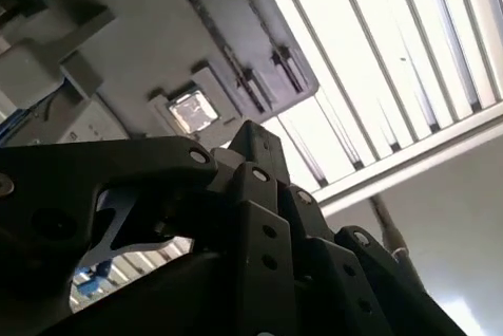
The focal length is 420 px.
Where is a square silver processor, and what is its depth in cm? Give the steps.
Location: (193, 110)
Edges: (182, 95), (204, 128)
Size in pixels = √((204 − 182)² + (128 − 95)²) = 40 px
Actual size ≈ 3.4 cm
Distance from the camera = focal length × actual size / size in pixels = 420 × 3.4 / 40 = 35.7 cm
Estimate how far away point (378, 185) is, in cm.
42.5
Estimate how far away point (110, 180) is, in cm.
8.7
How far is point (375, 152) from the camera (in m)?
0.409
